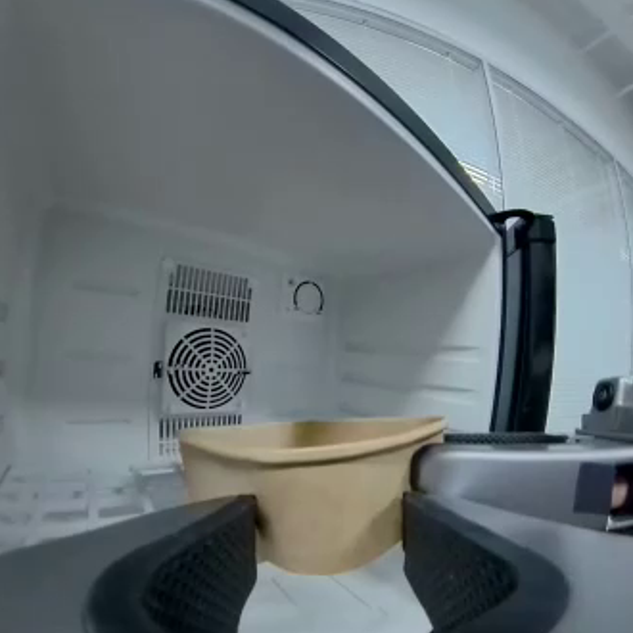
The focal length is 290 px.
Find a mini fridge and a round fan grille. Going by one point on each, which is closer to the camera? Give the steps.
Mini fridge: pixel (85, 206), depth ≈ 18.7 cm
Round fan grille: pixel (206, 369), depth ≈ 26.6 cm
Depths: 18.7 < 26.6
Closer to the camera: mini fridge
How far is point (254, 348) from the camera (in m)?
0.314
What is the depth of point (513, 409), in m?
0.245
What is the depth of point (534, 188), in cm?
88.0
